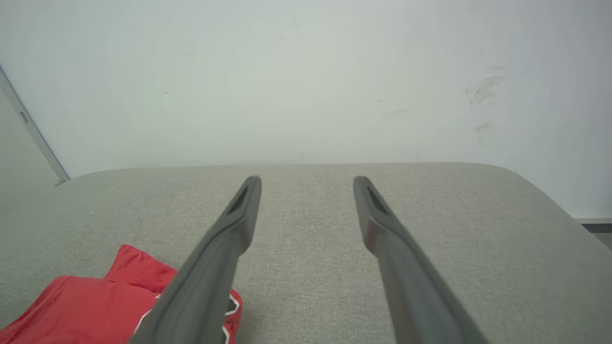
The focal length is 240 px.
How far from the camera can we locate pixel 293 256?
0.293 metres

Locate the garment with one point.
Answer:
(86, 301)

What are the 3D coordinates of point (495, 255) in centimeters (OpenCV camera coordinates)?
(23.0, 10.5, 27.3)

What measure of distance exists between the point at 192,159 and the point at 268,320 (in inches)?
26.10

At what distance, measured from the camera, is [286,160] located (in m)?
0.715

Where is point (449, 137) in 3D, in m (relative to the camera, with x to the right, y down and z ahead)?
(0.381, -0.083, 0.610)

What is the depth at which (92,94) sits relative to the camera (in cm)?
72.1

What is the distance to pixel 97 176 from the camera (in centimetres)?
59.9

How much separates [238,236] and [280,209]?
0.302 m

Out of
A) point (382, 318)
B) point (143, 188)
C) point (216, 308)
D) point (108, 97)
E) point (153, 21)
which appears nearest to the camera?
point (216, 308)

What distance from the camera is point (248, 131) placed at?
69.4 centimetres

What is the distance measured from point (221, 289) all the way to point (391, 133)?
2.090 feet

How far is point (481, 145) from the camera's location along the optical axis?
60.3 cm

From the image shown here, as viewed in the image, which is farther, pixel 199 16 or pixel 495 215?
pixel 199 16

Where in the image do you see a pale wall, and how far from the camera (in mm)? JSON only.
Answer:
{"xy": [306, 71], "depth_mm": 593}

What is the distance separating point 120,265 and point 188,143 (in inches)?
21.27

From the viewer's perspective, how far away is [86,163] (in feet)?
2.895

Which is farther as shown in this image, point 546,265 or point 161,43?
point 161,43

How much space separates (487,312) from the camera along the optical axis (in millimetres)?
220
